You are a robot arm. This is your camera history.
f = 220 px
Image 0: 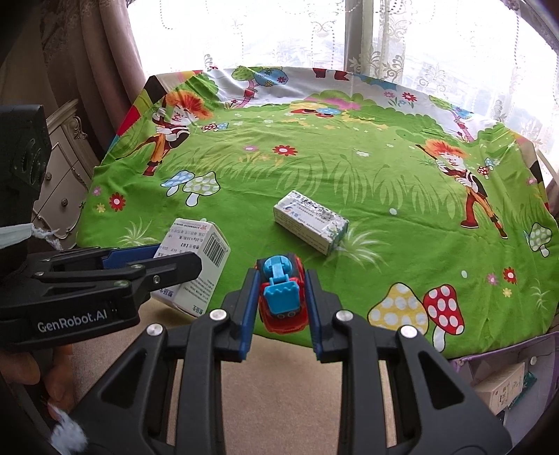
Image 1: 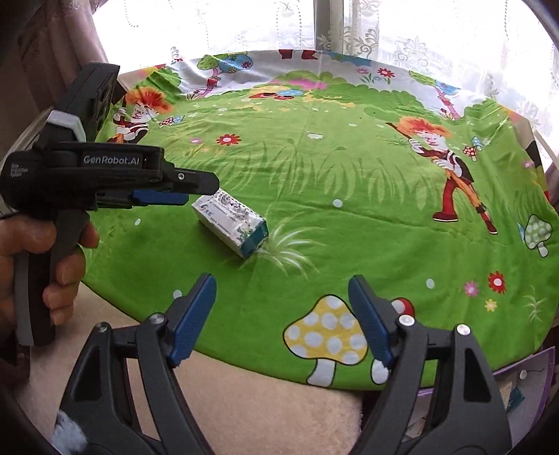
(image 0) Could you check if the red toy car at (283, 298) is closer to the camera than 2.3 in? No
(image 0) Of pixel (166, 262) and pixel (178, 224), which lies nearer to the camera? Pixel (166, 262)
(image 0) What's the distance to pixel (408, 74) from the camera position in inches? 17 in
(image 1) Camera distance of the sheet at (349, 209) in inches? 8 in
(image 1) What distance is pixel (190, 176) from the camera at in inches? 6 in
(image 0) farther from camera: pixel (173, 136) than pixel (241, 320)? Yes
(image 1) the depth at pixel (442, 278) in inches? 6 in
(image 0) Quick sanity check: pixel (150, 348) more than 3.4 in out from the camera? No
